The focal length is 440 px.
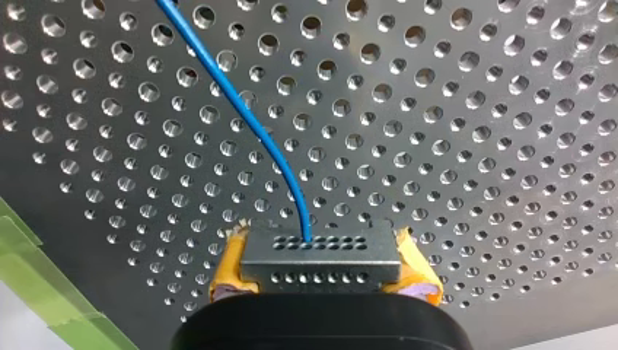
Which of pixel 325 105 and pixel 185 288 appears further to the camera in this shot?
pixel 185 288

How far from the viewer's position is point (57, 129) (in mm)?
213

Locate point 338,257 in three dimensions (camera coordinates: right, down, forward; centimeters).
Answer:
(0.7, 1.8, 11.4)

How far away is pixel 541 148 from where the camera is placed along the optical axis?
22.7 centimetres

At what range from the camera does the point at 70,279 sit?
0.275 meters

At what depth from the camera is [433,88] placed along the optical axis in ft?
0.675

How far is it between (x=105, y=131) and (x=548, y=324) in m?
0.316

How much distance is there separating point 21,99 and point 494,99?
22.2 centimetres

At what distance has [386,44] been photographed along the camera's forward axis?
19.3cm

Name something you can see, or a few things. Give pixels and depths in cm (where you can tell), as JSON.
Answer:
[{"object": "perforated table", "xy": [468, 146], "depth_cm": 22.5}, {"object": "dark connector", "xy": [321, 255], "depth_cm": 11.4}, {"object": "blue cable", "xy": [241, 110]}]

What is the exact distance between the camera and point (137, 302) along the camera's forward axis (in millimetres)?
290

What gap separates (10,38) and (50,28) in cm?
1.9

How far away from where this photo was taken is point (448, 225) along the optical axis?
257 mm

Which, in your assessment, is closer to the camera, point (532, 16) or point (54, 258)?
point (532, 16)

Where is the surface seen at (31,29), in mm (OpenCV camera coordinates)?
(-117, -66, 185)

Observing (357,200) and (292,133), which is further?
(357,200)

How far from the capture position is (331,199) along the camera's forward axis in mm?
243

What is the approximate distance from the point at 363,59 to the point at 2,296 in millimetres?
273
